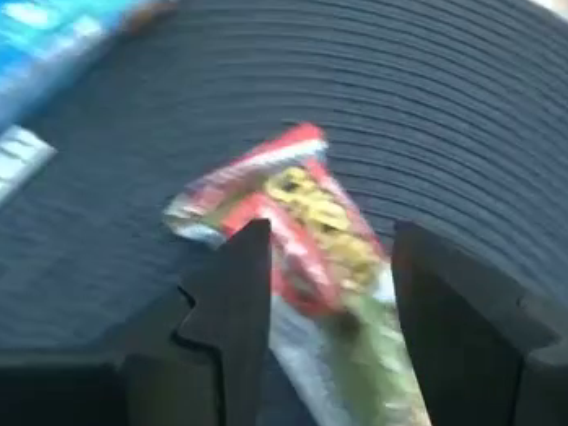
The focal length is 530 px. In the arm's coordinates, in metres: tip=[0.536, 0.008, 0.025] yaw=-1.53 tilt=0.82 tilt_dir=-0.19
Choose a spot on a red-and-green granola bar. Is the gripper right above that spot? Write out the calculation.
Red-and-green granola bar: at (306, 262)
Where the gripper would land: (315, 255)
Offset right in the image: about -0.002 m
Offset up in the image: about -0.001 m
Image right, in the arm's axes = (cos(yaw), sin(yaw)) = (cos(-1.53), sin(-1.53)) = (0.041, -0.999)
Image up, in the arm's axes = (-sin(yaw), cos(yaw)) = (0.999, 0.041)
Move = offset right * image right + offset up * image up = -0.002 * (0.041, -0.999) + (-0.001) * (0.999, 0.041) = (-0.001, 0.002) m
Goal = tip + move = (0.536, 0.008) + (-0.001, 0.002) = (0.535, 0.010) m
Length of the move = sqrt((-0.001)^2 + 0.002^2) = 0.002 m
Lined up (within 0.02 m)? 0.002 < 0.02, so yes
